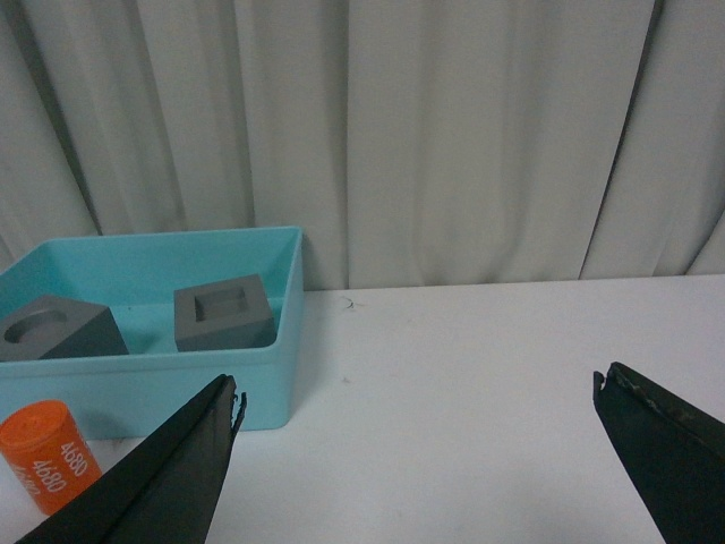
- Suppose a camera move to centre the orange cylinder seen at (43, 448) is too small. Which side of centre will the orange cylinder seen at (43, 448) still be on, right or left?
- Left
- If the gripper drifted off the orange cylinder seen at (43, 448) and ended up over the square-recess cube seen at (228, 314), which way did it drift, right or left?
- Right
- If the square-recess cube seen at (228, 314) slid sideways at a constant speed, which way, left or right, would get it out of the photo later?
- Right
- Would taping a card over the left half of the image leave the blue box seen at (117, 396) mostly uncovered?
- No
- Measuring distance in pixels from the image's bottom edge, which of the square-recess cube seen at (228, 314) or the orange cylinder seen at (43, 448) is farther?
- The square-recess cube
